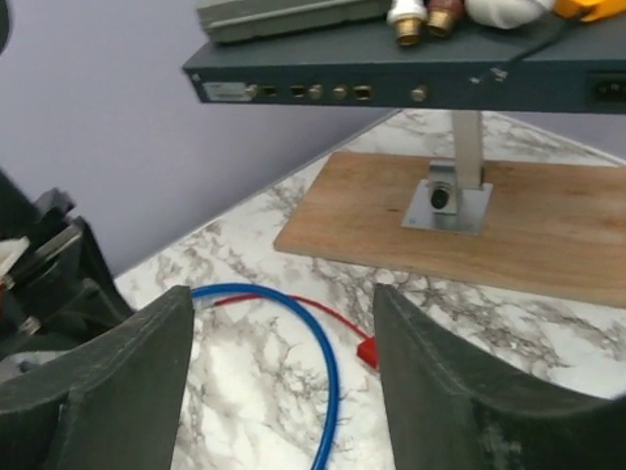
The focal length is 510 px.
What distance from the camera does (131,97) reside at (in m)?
0.718

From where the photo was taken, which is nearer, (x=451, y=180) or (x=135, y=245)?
(x=451, y=180)

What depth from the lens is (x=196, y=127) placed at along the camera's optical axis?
2.593ft

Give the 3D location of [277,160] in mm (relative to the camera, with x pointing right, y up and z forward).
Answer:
(-62, 130, 897)

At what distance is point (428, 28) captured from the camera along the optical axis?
0.388 metres

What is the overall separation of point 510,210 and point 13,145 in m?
0.655

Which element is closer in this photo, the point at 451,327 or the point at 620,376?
the point at 620,376

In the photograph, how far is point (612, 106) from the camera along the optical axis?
1.106 feet

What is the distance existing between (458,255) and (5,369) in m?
0.539

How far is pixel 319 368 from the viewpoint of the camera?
1.892 feet

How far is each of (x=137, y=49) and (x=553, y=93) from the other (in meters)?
0.551

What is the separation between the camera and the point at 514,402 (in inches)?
2.57

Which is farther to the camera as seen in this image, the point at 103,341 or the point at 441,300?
the point at 441,300

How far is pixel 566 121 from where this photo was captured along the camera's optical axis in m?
0.753

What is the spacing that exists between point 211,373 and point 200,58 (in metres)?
0.356

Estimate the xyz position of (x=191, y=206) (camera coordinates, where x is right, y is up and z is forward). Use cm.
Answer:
(-20.3, 4.8, 85.1)

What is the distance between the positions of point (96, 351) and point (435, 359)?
0.062 m

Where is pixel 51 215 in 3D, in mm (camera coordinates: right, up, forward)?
(-116, 9, 225)

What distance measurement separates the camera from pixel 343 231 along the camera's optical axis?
0.712 m

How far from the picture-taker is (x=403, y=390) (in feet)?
0.340

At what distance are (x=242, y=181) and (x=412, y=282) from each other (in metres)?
0.377

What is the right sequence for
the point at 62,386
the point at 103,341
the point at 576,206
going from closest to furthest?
1. the point at 62,386
2. the point at 103,341
3. the point at 576,206

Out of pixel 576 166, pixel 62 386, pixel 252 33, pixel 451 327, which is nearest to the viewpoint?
pixel 62 386
